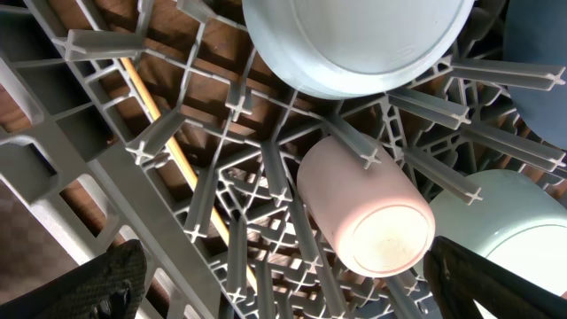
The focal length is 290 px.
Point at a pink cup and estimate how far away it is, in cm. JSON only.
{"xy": [368, 208], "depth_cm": 14.9}
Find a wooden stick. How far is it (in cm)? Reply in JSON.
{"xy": [188, 172], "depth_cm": 22.6}
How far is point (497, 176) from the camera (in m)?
0.21
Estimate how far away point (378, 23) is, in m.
0.13
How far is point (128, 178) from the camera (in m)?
0.20
